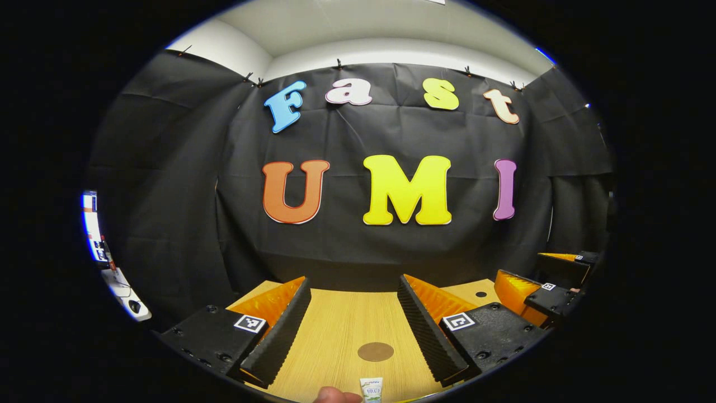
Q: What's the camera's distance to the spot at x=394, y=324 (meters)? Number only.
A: 0.443
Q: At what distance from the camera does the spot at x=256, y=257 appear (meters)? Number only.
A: 0.680
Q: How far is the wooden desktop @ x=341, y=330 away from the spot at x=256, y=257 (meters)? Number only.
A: 0.509
